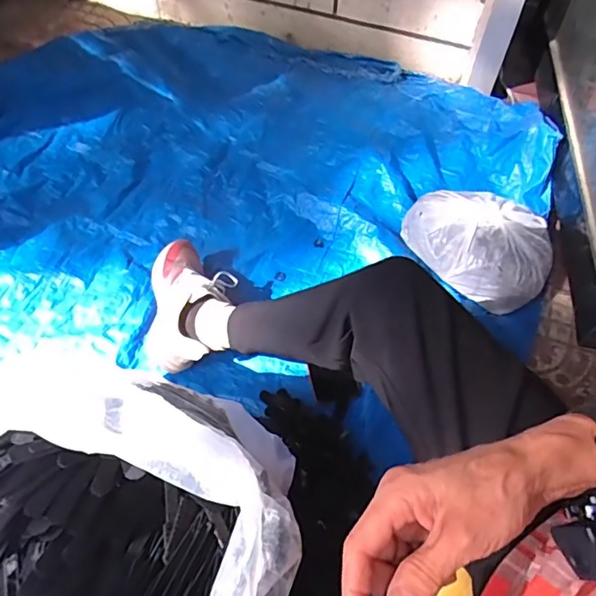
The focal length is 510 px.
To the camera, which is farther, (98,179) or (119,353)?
(98,179)

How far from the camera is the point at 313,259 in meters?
1.012

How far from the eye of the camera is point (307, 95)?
1243mm

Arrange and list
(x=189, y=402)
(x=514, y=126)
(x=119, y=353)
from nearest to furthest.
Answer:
1. (x=189, y=402)
2. (x=119, y=353)
3. (x=514, y=126)

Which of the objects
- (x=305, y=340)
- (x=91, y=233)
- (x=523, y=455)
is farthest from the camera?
(x=91, y=233)

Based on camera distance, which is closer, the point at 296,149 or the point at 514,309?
the point at 514,309

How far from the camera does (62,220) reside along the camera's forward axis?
103.5 centimetres

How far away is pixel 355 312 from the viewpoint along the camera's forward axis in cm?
59.4

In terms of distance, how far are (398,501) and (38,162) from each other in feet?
3.687

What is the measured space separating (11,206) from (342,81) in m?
0.818

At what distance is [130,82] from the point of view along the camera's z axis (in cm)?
120.9

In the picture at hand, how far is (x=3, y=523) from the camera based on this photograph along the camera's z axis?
42.3 centimetres

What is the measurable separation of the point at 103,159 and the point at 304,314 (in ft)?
2.378

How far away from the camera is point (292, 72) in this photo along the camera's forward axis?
1.292 metres

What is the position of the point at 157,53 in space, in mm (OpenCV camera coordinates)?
(-346, -601, 1266)

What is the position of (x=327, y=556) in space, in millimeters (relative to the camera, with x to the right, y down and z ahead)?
(39, 344, 684)

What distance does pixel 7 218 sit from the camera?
41.47 inches

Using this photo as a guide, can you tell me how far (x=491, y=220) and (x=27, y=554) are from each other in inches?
33.08

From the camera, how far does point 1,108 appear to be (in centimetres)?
114.8

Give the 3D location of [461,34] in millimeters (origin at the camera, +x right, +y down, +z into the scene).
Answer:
(382, -615, 1202)

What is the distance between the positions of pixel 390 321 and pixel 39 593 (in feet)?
1.293

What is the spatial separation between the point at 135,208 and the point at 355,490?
0.713m
